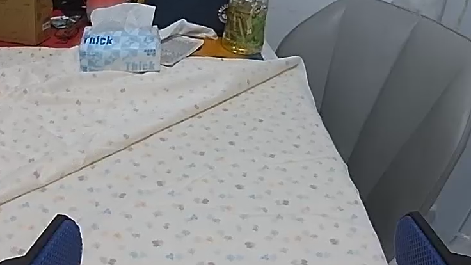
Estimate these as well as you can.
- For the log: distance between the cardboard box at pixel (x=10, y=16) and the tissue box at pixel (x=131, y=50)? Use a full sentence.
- The vector from the cardboard box at pixel (x=10, y=16) to the tissue box at pixel (x=131, y=50) has a length of 303 mm.
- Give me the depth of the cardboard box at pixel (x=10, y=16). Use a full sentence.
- The cardboard box at pixel (x=10, y=16) appears at a camera distance of 682 mm.
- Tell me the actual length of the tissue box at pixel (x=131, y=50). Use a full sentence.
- The true length of the tissue box at pixel (x=131, y=50), not its pixel size, is 134 mm.
